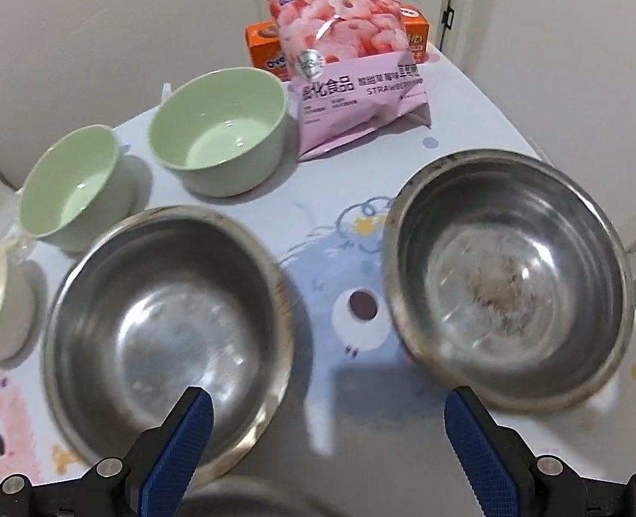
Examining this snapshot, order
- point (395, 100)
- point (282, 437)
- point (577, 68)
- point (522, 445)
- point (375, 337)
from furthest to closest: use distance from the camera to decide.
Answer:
point (577, 68) → point (395, 100) → point (375, 337) → point (282, 437) → point (522, 445)

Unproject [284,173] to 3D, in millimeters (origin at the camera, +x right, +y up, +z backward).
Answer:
(-28, 73, -310)

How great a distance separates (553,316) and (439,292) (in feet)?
0.318

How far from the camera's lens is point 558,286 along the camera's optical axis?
252mm

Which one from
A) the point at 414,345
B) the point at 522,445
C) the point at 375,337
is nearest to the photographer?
the point at 522,445

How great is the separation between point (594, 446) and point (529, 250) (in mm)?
169

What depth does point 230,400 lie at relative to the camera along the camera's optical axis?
0.235m

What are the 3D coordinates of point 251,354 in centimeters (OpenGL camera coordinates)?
(-4.6, -6.6, -24.7)

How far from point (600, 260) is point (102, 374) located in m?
0.379

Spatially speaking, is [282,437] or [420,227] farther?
[420,227]

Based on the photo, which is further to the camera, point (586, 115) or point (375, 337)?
point (586, 115)

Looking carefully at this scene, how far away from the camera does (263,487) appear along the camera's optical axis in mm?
172

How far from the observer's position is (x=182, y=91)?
0.939ft

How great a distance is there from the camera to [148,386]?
242 millimetres

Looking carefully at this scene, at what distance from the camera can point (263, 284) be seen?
0.223 meters

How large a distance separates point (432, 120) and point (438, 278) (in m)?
0.164

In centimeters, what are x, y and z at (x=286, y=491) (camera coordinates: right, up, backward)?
(-2.2, -15.1, -20.7)

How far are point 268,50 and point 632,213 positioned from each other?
1081mm

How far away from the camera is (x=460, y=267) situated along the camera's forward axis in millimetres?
266

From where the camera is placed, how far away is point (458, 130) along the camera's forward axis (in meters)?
0.323

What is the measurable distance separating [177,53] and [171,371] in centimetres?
88.6

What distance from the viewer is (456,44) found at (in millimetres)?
1164

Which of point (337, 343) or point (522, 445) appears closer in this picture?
point (522, 445)
